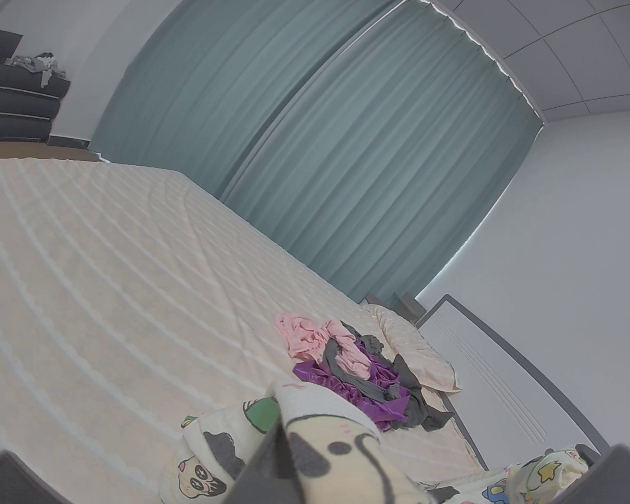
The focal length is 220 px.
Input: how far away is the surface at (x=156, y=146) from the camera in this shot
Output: 152.3 cm.
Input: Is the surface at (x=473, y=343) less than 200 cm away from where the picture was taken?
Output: Yes.
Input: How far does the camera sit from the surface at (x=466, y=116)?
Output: 145.2 cm.
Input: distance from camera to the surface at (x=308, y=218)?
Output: 165.0 cm.
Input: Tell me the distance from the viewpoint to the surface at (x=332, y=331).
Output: 64.9 cm.
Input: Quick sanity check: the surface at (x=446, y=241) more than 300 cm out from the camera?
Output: No.
